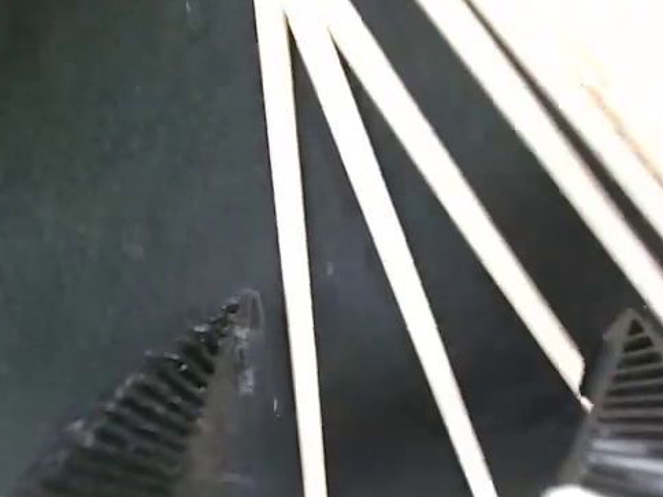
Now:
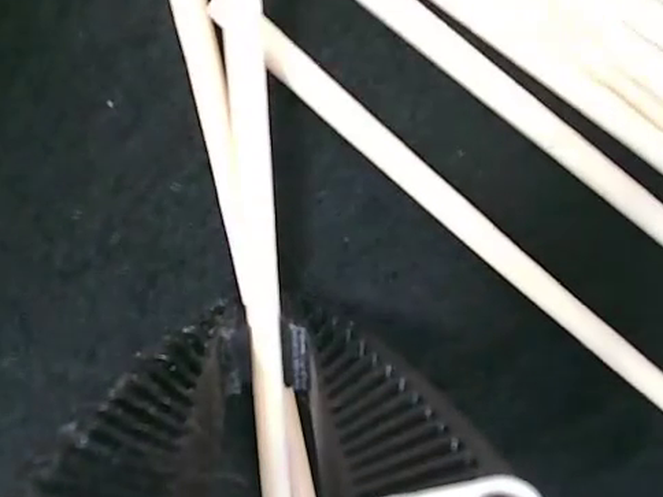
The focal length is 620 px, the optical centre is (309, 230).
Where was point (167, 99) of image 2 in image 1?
[235, 16]
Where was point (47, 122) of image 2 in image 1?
[124, 9]
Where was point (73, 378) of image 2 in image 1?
[90, 239]
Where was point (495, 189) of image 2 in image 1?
[489, 167]
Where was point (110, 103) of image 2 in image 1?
[184, 6]
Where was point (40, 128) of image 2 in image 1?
[117, 12]
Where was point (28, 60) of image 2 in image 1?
out of view
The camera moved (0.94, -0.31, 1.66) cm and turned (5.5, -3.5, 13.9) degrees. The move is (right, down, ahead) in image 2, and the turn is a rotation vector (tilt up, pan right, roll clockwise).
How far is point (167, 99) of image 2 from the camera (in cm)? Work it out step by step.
Match in image 1: (235, 16)
Lens distortion: small
Without the rotation = (235, 16) rotated by (-5.5, 3.5, -13.9) degrees = (234, 100)
Disparity in x = 234 - 167 = 67 px
Pixels from centre = 234 - 309 = -75 px
Depth = (focal length * move right - pixels from centre * move ahead) / disparity = (620 * 0.94 - (-75) * 1.66) / 67 = (582.8 - (-124.5)) / 67 = 707.3 / 67 = 10.6 cm
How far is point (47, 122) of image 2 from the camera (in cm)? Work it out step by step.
Match in image 1: (124, 9)
Lens distortion: small
Without the rotation = (124, 9) rotated by (-5.5, 3.5, -13.9) degrees = (130, 120)
Disparity in x = 130 - 47 = 83 px
Pixels from centre = 130 - 309 = -179 px
Depth = (focal length * move right - pixels from centre * move ahead) / disparity = (620 * 0.94 - (-179) * 1.66) / 83 = (582.8 - (-297.14)) / 83 = 879.94 / 83 = 10.6 cm
